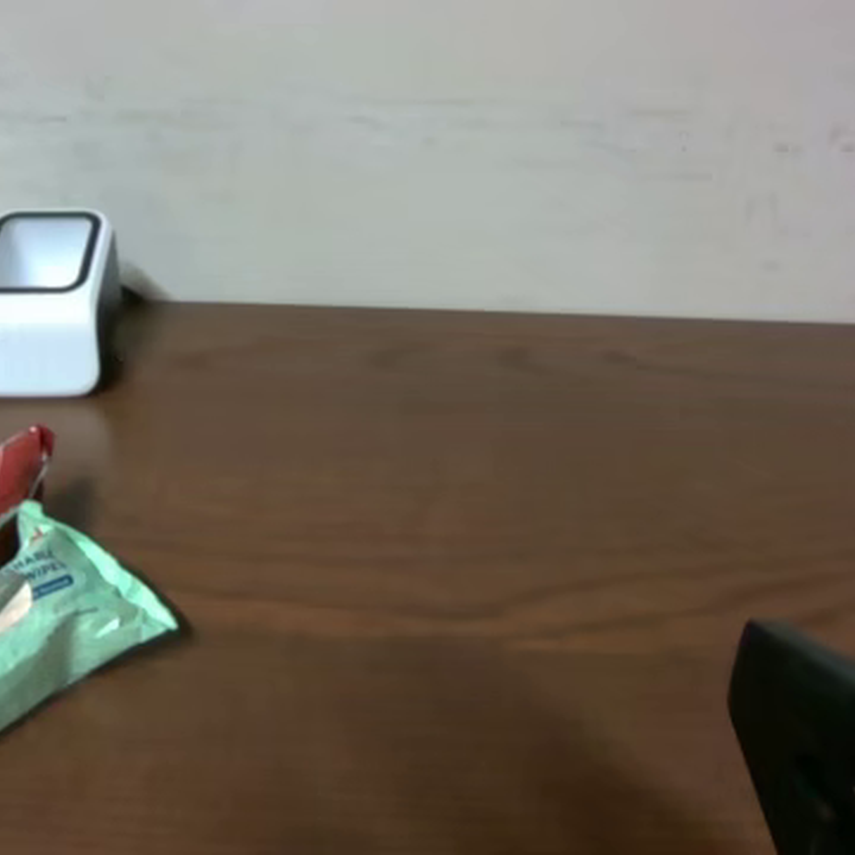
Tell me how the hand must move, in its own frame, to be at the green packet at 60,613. Left: 0.096 meters, down: 0.105 meters and forward: 0.150 meters.
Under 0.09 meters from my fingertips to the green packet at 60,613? No.
